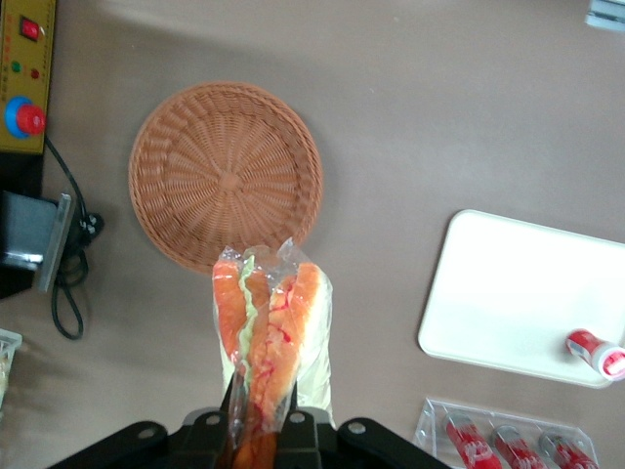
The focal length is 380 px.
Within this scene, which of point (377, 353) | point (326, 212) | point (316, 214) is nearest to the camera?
point (316, 214)

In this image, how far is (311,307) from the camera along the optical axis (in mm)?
170

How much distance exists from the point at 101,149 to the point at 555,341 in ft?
2.790

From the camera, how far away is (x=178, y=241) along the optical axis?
60.6 centimetres

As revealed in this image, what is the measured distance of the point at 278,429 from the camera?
0.113 meters

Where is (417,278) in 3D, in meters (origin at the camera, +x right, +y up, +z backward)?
(0.178, -0.069, -0.658)

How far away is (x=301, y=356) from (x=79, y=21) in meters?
0.678

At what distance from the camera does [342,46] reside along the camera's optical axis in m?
0.595

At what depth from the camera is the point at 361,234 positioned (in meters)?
0.644

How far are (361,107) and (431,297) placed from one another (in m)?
0.342

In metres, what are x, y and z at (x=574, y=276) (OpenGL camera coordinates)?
(0.455, -0.064, -0.660)

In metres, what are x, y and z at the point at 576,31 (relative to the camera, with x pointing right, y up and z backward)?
(0.415, 0.329, -0.599)

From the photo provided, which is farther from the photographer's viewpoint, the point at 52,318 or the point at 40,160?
the point at 52,318

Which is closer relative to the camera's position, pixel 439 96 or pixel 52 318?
pixel 439 96

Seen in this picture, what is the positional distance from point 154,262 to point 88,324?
167 millimetres

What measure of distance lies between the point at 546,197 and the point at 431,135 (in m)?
0.227

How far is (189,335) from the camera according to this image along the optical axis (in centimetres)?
66.6

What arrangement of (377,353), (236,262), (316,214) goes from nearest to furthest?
(236,262) → (316,214) → (377,353)

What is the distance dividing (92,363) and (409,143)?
673 mm

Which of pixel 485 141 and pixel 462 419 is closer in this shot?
pixel 485 141

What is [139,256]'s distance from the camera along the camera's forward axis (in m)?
0.641

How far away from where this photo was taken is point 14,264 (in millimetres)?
572

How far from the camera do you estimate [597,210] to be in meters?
0.645
